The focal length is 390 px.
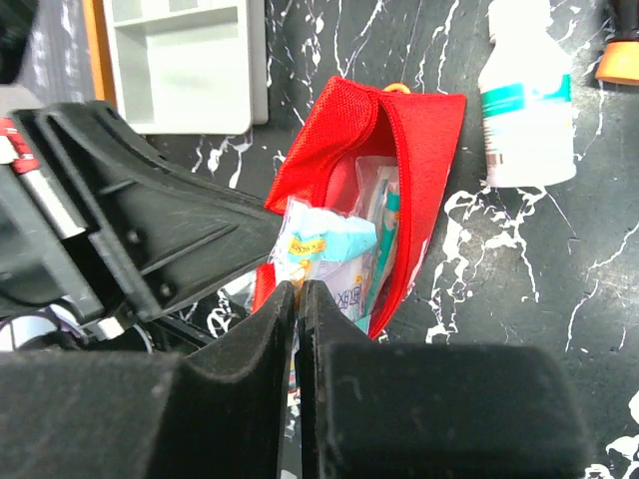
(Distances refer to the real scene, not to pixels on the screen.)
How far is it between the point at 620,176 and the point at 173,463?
0.27m

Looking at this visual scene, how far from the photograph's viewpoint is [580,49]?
21.9cm

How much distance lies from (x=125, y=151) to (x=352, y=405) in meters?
0.17

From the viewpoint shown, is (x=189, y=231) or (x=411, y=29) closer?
(x=189, y=231)

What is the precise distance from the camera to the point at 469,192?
0.27 meters

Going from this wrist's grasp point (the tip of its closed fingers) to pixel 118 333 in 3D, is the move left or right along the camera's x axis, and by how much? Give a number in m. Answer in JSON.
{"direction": "left", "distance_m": 0.078}

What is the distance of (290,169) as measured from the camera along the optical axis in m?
0.18

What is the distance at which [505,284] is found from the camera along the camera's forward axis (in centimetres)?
27.0

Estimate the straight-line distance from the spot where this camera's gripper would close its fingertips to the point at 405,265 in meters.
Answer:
0.06

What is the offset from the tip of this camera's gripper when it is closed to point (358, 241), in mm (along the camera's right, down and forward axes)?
(24, -17, 11)

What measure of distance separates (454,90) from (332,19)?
3.98 inches

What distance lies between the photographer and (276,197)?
189 millimetres

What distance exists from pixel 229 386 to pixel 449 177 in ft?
0.83

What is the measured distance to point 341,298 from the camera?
0.16 meters

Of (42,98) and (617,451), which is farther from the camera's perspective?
(42,98)

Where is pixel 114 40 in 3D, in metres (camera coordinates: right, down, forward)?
(-0.175, -0.172, 0.329)

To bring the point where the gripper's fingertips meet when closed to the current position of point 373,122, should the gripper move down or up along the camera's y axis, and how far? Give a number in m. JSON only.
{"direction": "up", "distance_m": 0.067}

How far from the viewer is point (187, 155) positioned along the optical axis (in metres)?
0.37

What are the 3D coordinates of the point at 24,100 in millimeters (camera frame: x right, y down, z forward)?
(-135, -65, 178)

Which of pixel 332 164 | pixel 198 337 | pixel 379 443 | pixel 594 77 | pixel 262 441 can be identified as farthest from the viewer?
pixel 198 337

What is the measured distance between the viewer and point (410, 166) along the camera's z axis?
0.554 ft

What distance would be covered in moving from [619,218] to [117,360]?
0.914 feet

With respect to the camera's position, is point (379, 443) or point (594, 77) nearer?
point (379, 443)

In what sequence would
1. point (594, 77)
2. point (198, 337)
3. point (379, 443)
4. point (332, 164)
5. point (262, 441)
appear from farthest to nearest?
point (198, 337), point (594, 77), point (332, 164), point (262, 441), point (379, 443)

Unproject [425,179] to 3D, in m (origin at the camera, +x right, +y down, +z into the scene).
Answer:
(0.050, -0.030, 0.185)

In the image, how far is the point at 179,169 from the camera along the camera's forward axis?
0.637ft

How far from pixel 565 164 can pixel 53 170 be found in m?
0.24
